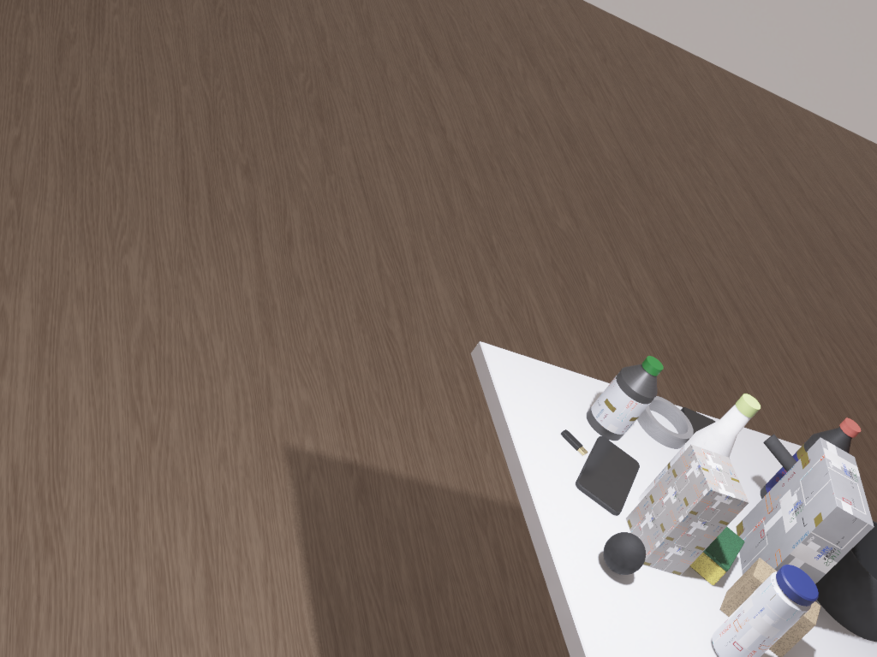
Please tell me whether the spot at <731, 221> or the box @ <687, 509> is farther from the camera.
spot at <731, 221>
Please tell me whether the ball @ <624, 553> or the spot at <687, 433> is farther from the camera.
spot at <687, 433>
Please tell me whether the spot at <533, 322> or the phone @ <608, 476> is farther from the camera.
spot at <533, 322>
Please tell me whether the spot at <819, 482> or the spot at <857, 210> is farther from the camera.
spot at <857, 210>
